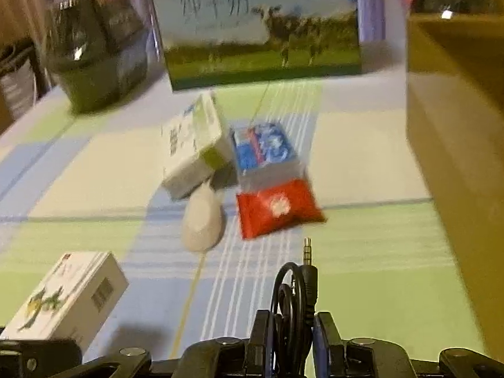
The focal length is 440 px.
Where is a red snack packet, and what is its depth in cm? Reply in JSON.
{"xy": [269, 211], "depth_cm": 33.3}
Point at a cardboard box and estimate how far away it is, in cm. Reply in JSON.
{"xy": [72, 302], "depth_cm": 19.7}
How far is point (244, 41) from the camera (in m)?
0.540
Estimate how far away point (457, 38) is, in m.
0.347
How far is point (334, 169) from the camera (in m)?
0.395
